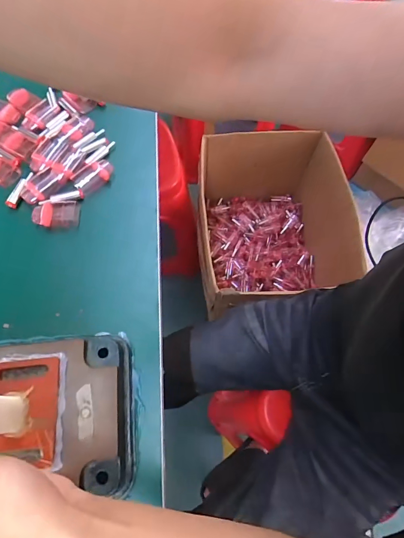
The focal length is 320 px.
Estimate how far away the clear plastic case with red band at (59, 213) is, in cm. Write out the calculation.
Opposite edges: (31, 215), (80, 215)
Actual size: about 6.6 cm
Apparent size = 80 - 31 = 49 px
Depth = focal length * actual size / apparent size = 320 * 6.6 / 49 = 43.1 cm
